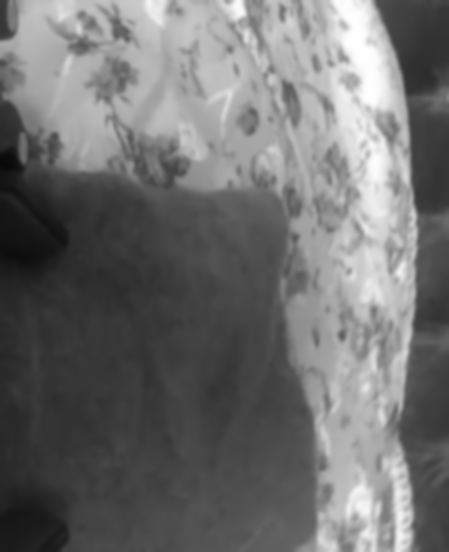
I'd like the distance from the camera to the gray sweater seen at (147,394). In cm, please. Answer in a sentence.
Judging by eye, the gray sweater seen at (147,394) is 15.9 centimeters from the camera.

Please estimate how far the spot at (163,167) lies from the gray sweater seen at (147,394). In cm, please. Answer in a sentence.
From the spot at (163,167) to the gray sweater seen at (147,394) it is 8.2 centimeters.

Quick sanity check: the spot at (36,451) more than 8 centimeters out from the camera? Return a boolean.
true

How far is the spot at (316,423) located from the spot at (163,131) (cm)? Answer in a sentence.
The distance separating the spot at (316,423) and the spot at (163,131) is roughly 16.0 centimeters.

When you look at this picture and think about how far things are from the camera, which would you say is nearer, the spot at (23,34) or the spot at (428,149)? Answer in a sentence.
The spot at (23,34) and the spot at (428,149) differ in depth, and the closer of them is the spot at (23,34).

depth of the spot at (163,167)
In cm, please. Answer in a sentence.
From where the picture was taken, the spot at (163,167) is about 20.3 centimeters away.

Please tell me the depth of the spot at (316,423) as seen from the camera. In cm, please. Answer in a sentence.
Seen from the camera, the spot at (316,423) lies at a depth of 28.6 centimeters.

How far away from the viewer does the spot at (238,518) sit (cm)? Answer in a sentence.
The spot at (238,518) has a depth from the camera of 20.7 centimeters.

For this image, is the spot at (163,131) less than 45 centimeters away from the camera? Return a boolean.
true

